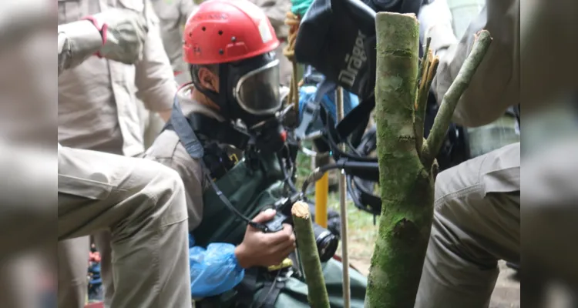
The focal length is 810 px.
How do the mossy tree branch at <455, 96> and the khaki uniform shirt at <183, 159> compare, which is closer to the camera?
mossy tree branch
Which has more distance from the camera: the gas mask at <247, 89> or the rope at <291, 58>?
gas mask
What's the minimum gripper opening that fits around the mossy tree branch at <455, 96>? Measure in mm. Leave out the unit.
25
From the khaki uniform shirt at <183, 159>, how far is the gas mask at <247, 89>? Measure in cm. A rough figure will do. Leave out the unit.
33
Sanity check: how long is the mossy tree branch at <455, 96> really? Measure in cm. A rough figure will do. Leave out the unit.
25
